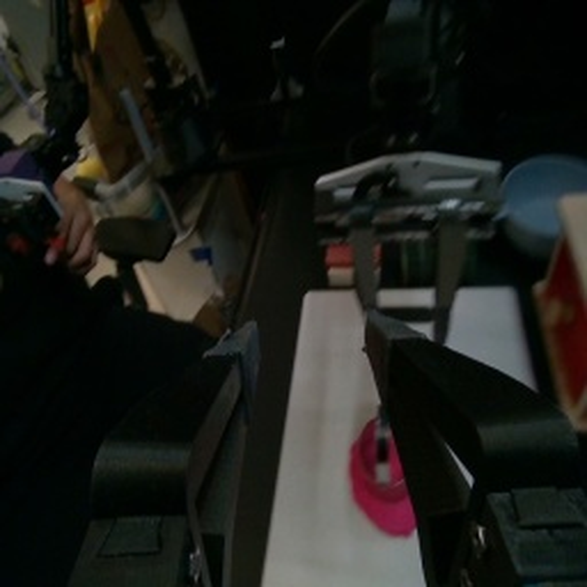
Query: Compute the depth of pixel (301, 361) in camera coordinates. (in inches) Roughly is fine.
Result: 17 inches.
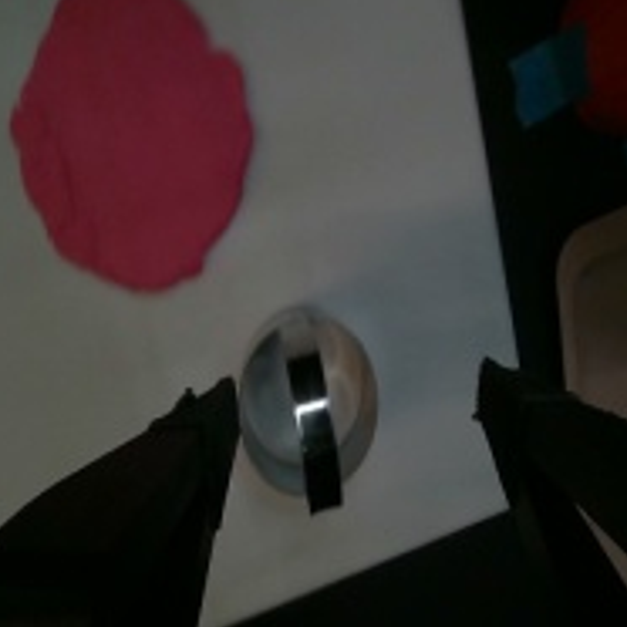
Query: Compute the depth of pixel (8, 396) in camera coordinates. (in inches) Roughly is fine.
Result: 10 inches.
